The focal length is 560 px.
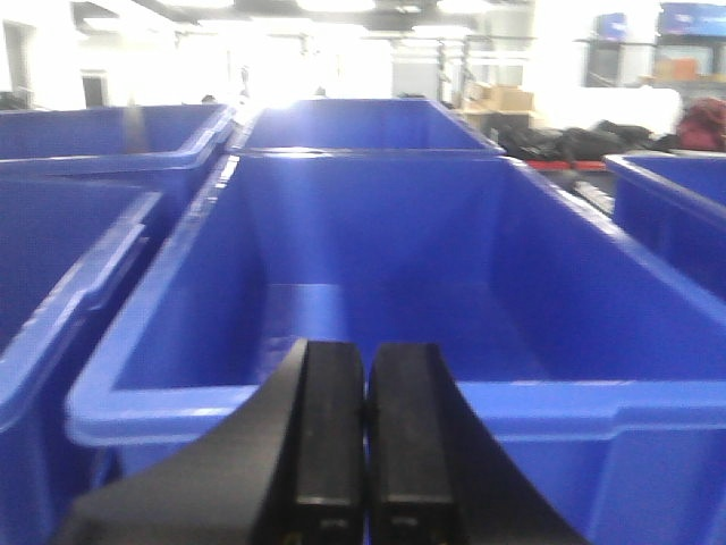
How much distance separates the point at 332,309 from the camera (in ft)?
2.185

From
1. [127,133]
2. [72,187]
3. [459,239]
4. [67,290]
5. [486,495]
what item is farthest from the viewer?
[127,133]

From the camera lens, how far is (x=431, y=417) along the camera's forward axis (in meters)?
0.091

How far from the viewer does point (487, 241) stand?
2.343 feet

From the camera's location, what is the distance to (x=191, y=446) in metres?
0.078

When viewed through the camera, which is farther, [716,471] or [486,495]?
[716,471]

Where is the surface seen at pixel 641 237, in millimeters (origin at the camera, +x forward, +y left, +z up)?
(640, -330, 11)

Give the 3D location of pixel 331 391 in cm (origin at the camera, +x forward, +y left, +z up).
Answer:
(10.3, 0.3, -2.6)

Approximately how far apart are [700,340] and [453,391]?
1.021 ft

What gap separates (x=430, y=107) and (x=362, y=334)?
611 millimetres

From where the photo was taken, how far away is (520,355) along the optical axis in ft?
1.896

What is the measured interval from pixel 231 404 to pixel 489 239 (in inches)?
20.58

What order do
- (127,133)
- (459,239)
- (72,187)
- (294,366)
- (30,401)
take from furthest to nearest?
(127,133)
(459,239)
(72,187)
(30,401)
(294,366)

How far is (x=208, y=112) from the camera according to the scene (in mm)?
900

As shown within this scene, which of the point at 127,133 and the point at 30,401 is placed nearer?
the point at 30,401

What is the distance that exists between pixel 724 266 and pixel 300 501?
54.4cm

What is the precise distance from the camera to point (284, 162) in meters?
0.672

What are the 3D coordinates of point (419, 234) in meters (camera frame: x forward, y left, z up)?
(0.709, -0.087, 0.017)

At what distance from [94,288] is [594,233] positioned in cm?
38.7

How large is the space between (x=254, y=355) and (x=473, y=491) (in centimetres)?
51.9

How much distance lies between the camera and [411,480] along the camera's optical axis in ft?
0.244

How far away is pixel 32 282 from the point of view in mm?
576

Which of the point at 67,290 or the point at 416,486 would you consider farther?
the point at 67,290
